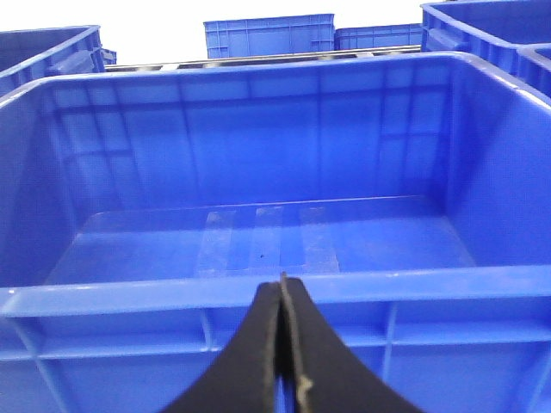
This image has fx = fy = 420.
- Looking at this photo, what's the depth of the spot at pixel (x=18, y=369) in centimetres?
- 17.2 cm
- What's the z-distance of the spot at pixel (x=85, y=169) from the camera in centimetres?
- 46.9 cm
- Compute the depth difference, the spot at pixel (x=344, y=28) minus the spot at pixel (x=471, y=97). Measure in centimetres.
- 129.2 cm
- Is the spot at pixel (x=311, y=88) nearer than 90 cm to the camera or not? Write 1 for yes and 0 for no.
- 1
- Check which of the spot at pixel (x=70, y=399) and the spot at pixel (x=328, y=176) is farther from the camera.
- the spot at pixel (x=328, y=176)
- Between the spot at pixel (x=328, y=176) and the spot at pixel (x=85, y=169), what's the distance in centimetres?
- 26.8 cm
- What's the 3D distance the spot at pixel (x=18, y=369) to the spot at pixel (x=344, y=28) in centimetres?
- 171.4 cm
